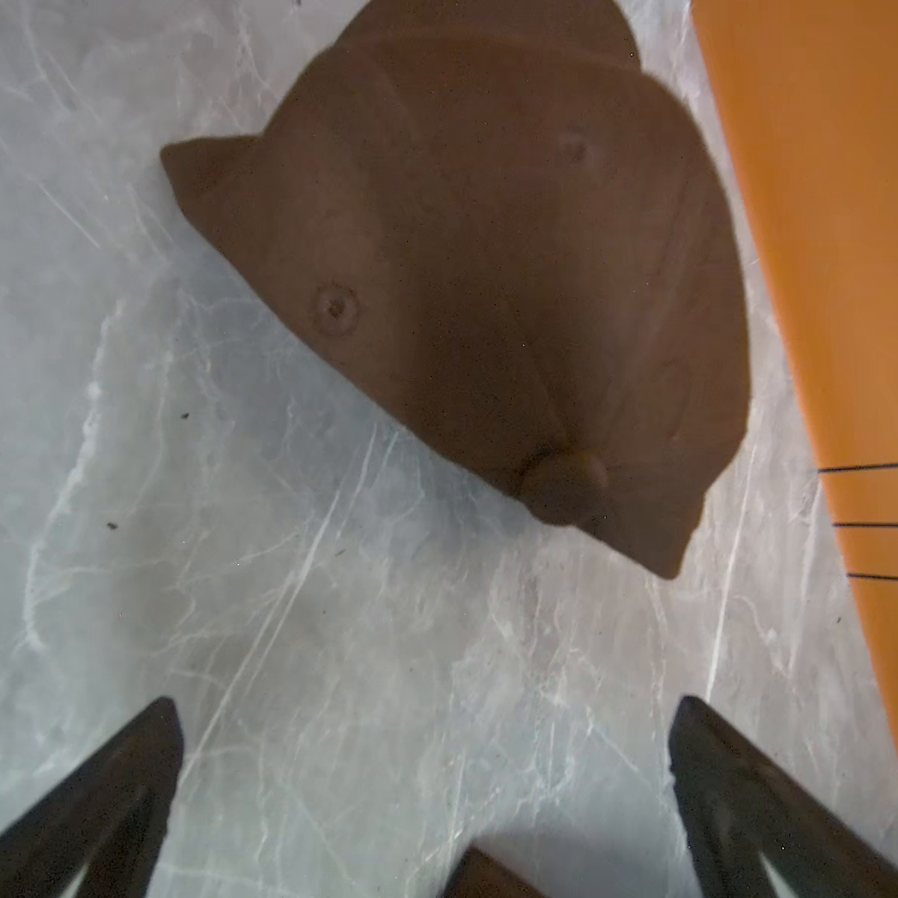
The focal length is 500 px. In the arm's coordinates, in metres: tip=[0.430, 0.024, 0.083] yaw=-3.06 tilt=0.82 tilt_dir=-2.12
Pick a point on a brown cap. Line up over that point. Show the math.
Brown cap: pixel (469, 213)
Where the gripper would land: (311, 652)
Offset right in the image ≈ -0.005 m, after correcting for the viewing angle (in raw pixels, the point is right of the landing spot)
Offset up in the image ≈ 0.086 m
Image right, in the arm's axes = (cos(yaw), sin(yaw)) = (cos(-3.06), sin(-3.06)) = (-0.997, -0.082)
Image up, in the arm's axes = (-sin(yaw), cos(yaw)) = (0.082, -0.997)
Move = offset right × image right + offset up × image up = -0.005 × (-0.997, -0.082) + 0.086 × (0.082, -0.997) = (0.012, -0.085) m
Goal = tip + move = (0.430, 0.024) + (0.012, -0.085) = (0.442, -0.061) m
Length of the move = √(0.012² + (-0.085)²) = 0.086 m
Lined up to begin with (within 0.02 m)? 0.086 ≥ 0.02, so no
